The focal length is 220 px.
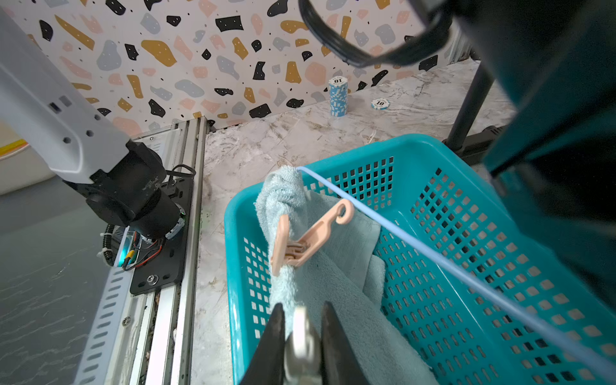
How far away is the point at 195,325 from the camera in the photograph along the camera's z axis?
0.272m

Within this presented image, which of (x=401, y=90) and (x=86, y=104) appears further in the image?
(x=401, y=90)

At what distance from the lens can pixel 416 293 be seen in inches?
10.09

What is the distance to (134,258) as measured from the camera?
0.342 metres

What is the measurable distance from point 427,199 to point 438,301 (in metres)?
0.112

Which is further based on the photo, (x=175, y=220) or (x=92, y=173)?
(x=175, y=220)

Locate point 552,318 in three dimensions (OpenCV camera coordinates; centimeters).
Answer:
(20.1, 9.6, 17.4)

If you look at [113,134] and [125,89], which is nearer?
[113,134]

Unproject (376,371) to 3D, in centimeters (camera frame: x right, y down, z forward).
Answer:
(6.6, 15.1, 19.4)

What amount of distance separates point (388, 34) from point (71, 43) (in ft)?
2.259

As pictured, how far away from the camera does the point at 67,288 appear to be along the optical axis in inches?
12.70

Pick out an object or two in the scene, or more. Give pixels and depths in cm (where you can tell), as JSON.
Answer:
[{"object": "pale blue towel", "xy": [333, 289]}, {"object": "teal basket", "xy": [383, 147], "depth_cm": 26.5}, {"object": "white clothespin", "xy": [302, 336], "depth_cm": 7.1}, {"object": "peach clothespin", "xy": [306, 240]}]

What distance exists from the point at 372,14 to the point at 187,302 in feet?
2.145

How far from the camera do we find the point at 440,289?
0.838 feet

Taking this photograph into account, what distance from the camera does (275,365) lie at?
0.207 feet

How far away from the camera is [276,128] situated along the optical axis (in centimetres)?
49.9

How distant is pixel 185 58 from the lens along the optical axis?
18.89 inches

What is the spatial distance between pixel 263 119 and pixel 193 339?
0.427 meters
